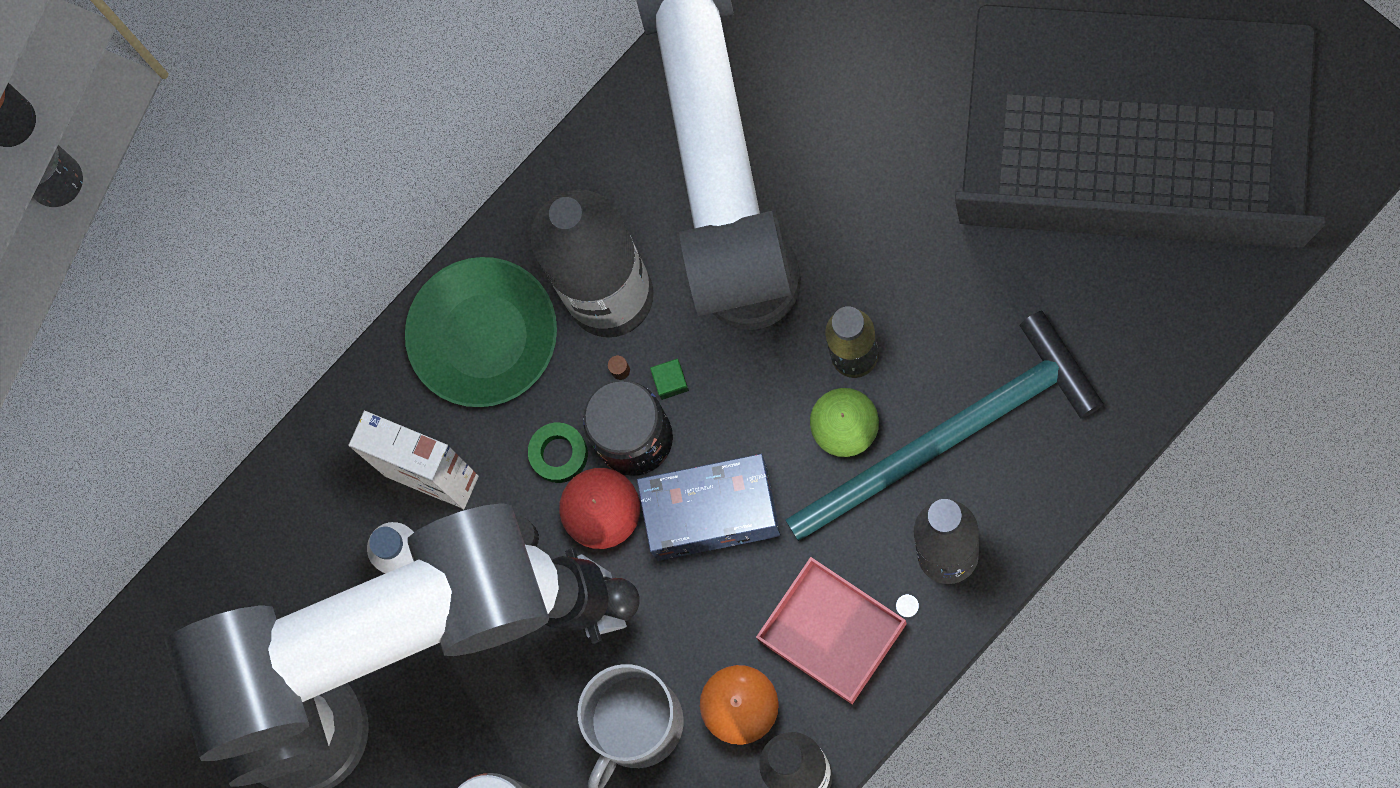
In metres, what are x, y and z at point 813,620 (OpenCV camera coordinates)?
(0.110, 0.220, 2.771)

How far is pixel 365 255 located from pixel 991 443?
47.05 inches

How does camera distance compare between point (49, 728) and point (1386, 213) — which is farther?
point (1386, 213)

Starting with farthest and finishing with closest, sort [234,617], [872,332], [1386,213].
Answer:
1. [1386,213]
2. [872,332]
3. [234,617]

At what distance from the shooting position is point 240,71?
3.785 meters

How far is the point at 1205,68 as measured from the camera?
111.61 inches

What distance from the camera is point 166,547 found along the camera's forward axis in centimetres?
285.3

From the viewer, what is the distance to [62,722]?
282.7cm

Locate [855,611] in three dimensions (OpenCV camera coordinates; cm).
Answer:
(15.1, 21.2, 276.8)

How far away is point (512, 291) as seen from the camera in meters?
2.862

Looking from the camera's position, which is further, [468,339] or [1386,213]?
[1386,213]

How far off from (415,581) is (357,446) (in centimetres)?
25.1

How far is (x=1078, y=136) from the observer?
283.4 centimetres

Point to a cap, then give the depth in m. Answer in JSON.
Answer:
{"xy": [618, 367], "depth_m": 2.816}

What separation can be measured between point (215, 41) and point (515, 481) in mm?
1207

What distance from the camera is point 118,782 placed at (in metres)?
2.809

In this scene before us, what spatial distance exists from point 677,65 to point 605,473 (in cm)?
43.3

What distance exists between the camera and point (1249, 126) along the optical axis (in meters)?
2.819
